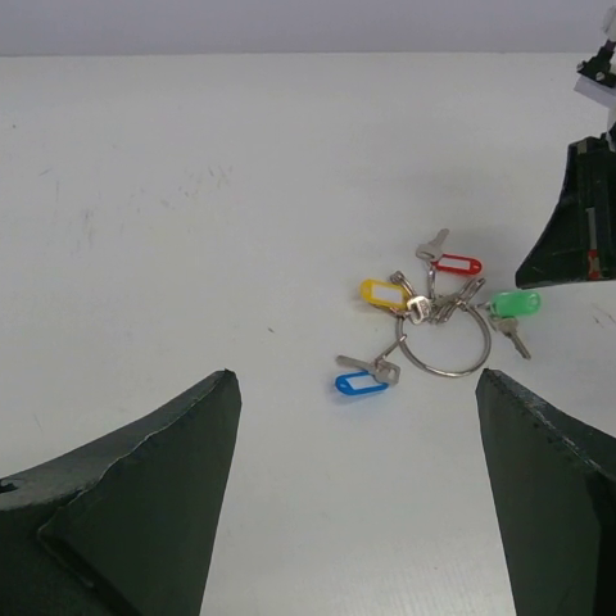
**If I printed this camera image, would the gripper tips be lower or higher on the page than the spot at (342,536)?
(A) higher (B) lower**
A

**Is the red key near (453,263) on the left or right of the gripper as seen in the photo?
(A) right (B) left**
A

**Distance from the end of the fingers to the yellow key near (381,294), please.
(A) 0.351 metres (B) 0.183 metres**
A

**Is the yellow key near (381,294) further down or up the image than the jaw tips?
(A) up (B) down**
A

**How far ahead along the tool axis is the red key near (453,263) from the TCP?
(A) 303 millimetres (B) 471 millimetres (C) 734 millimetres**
A

